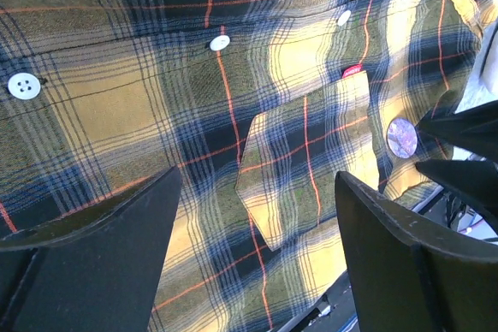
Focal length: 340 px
1. If you stood beside the camera facing the same way as the lens, which side is the white button located at (24, 86) on, left or right?
left
2. If the gripper must move toward the white button located at (24, 86), should it shift left or right in the camera image?
left
